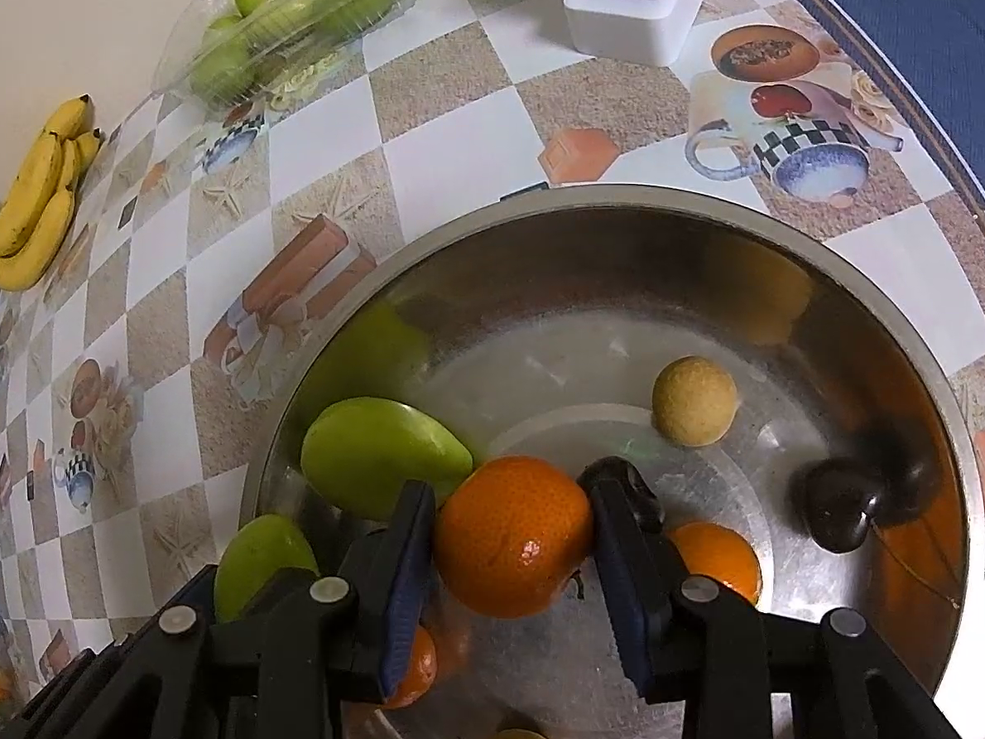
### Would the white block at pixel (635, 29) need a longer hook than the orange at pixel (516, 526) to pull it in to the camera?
yes

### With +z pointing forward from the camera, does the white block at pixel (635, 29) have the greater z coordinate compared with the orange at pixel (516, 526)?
yes

